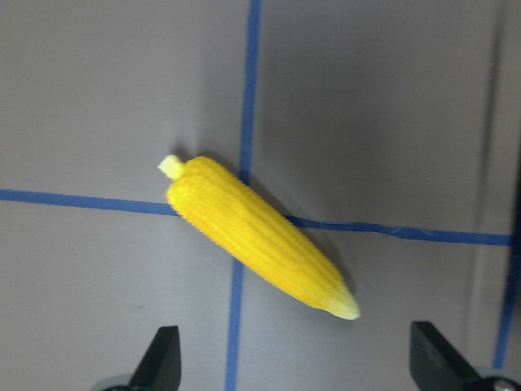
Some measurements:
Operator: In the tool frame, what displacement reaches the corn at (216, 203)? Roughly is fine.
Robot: left: 5 cm, then up: 4 cm, then forward: 12 cm
